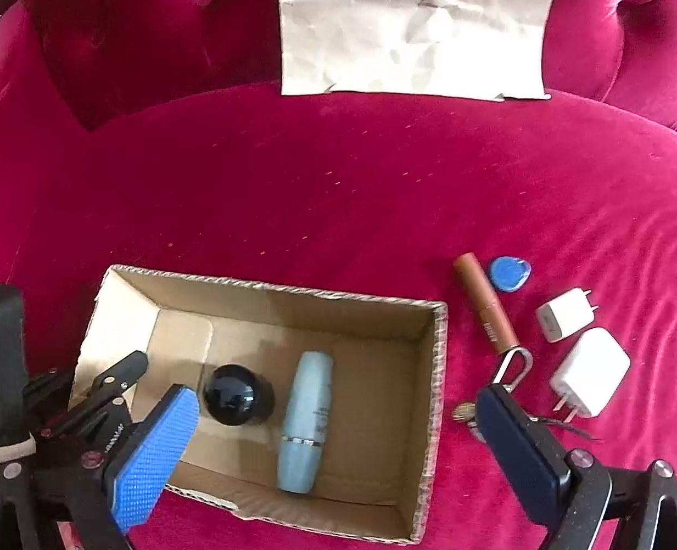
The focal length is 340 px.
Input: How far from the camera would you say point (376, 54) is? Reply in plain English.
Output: Roughly 31 cm.
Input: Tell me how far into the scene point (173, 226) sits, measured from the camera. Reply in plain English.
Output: 28 cm.
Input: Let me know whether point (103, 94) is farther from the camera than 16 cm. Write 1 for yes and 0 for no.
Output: 1
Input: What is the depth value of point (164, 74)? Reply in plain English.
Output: About 36 cm.
